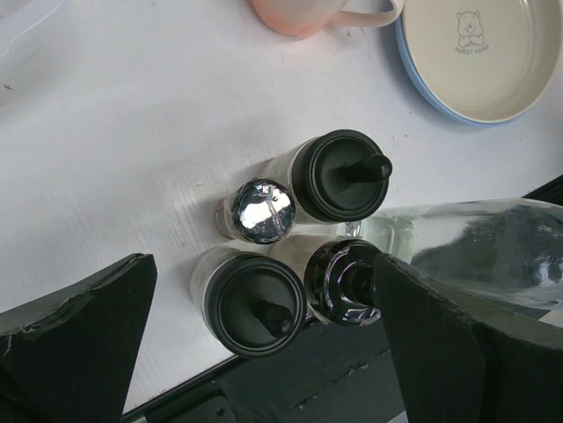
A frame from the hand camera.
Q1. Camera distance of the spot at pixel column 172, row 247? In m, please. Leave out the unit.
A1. 0.319

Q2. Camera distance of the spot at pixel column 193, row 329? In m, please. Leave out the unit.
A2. 0.322

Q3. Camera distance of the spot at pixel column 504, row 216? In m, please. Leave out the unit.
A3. 0.212

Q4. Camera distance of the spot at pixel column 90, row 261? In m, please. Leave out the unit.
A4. 0.297

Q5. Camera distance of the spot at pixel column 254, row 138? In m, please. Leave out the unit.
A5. 0.346

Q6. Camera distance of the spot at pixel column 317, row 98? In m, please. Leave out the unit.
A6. 0.368

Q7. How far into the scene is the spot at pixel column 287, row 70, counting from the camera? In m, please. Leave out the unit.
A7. 0.359

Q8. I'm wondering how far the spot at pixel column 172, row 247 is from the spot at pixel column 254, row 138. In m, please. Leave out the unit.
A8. 0.120

